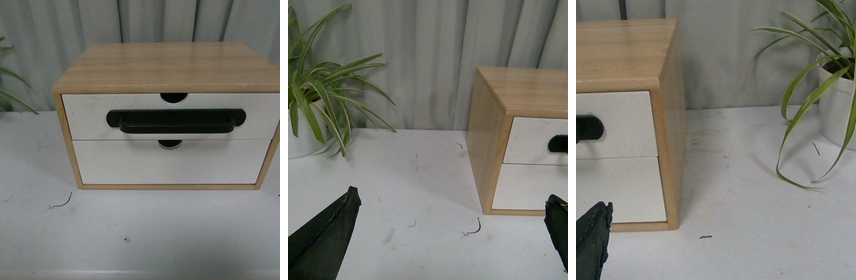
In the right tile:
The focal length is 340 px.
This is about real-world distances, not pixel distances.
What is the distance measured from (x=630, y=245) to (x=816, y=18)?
50.3 cm

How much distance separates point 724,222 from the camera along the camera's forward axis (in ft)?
1.502

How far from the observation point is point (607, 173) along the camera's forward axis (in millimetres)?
388

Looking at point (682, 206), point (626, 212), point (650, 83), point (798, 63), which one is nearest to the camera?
point (650, 83)

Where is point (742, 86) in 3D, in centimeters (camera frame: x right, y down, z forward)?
(5.6, -11.1, 70.6)

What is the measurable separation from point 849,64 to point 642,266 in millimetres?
427

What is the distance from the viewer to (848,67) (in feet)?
1.756

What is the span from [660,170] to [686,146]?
0.768 ft

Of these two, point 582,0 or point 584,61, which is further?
point 582,0

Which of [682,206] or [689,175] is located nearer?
[682,206]

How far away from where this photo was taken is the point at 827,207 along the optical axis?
479 mm

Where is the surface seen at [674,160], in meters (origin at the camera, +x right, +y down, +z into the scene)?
(-0.052, 0.026, 0.431)

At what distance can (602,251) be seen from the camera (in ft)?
0.308

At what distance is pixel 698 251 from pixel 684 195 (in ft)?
0.342

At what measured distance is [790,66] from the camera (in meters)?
0.677

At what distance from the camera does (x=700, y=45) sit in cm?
64.6

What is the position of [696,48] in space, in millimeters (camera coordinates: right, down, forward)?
(-39, -176, 650)

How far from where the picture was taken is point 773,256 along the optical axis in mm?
411

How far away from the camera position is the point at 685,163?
575mm

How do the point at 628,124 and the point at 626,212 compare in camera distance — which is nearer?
the point at 628,124

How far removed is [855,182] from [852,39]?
0.787 feet

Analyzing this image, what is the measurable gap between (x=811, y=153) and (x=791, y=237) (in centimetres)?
20.0

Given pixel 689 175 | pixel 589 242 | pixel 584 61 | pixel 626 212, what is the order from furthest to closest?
pixel 689 175 > pixel 626 212 > pixel 584 61 > pixel 589 242
